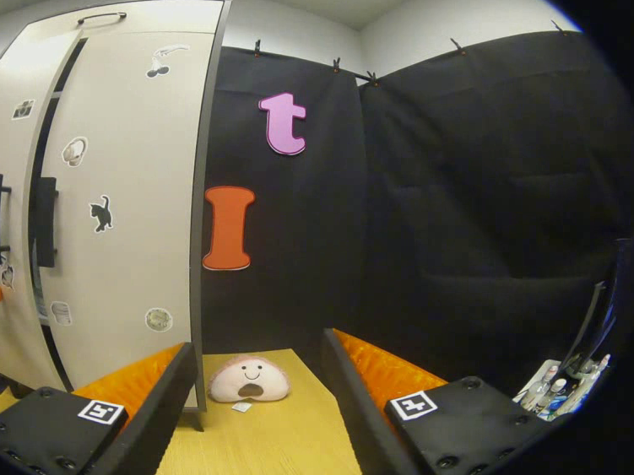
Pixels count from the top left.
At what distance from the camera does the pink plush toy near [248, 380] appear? 626 mm.
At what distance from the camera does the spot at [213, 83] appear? 371 mm.
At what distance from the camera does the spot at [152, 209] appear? 353 mm.
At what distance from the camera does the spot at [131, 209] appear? 336 mm.
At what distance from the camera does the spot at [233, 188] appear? 834 mm.
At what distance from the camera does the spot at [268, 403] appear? 674 mm.
